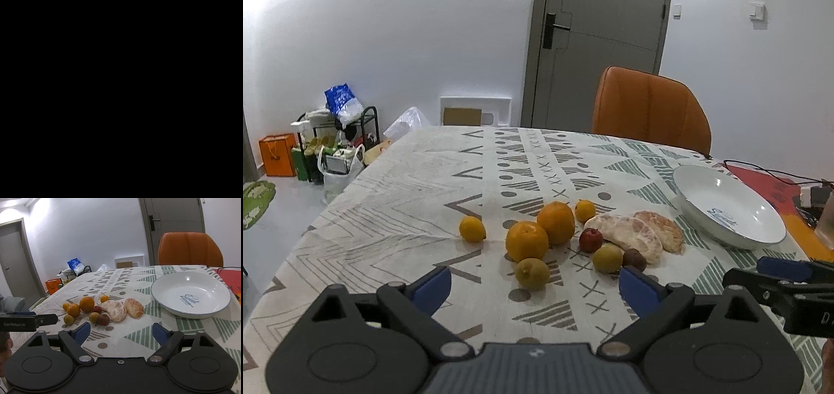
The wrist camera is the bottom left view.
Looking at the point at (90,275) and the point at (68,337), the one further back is the point at (90,275).
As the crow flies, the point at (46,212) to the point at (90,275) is 2292 mm.
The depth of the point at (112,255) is 1814 mm.
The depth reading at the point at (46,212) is 1623 mm.
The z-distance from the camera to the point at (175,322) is 222 mm.
